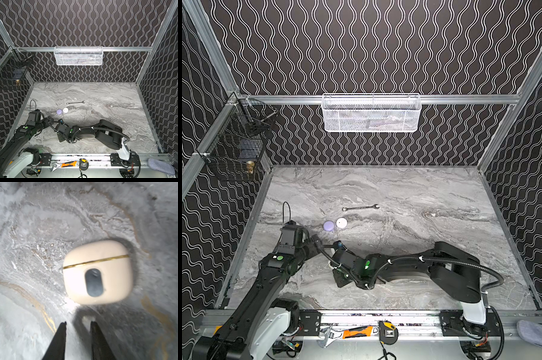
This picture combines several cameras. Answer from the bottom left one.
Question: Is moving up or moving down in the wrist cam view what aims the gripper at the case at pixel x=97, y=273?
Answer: up

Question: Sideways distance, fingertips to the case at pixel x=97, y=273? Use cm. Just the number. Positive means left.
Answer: -1.5

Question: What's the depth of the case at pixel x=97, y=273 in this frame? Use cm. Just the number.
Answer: 8.1

